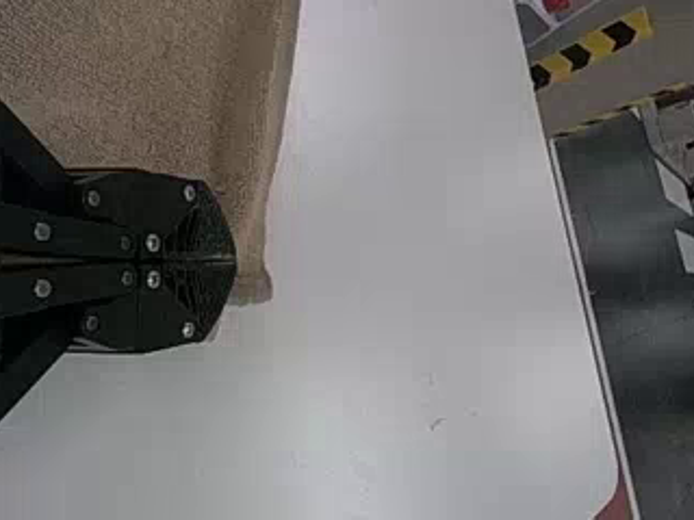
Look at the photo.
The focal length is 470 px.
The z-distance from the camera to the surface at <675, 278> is 188.8 in.
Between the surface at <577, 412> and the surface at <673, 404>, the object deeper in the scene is the surface at <673, 404>.
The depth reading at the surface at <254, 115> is 9.6 in.
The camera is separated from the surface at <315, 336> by 10.4 in.
